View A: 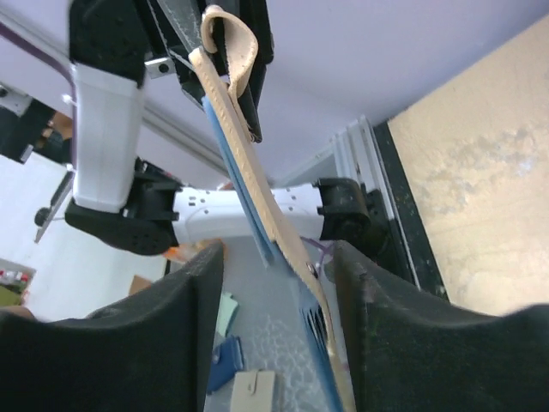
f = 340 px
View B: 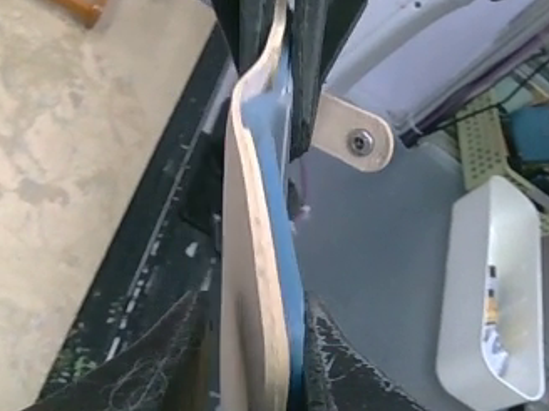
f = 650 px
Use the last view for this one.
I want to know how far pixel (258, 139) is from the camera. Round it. Along the camera's viewing axis, pixel (258, 139) is 5 inches out.
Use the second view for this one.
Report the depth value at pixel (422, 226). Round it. Pixel (422, 226) lies at roughly 36 inches from the camera.
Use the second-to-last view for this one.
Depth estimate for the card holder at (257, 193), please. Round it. The distance from the camera to the card holder at (257, 193) is 4 inches.
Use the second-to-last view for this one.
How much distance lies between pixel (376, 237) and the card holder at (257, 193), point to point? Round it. Measured point to point, pixel (376, 237) and the card holder at (257, 193) are 17 inches apart.
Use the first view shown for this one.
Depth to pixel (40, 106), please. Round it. From the lens, pixel (40, 106) is about 38 inches away.
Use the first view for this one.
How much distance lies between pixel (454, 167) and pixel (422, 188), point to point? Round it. The Euclidean distance from pixel (454, 167) to pixel (422, 188) measures 2 inches.
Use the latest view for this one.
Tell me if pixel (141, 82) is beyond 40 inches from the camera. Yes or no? no
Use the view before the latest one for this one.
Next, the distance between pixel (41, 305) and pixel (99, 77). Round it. In the real scene, pixel (41, 305) and pixel (99, 77) are separated by 98 inches, point to point.
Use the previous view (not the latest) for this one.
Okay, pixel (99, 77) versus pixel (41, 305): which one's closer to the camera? Between pixel (99, 77) and pixel (41, 305), the one more in the foreground is pixel (99, 77).
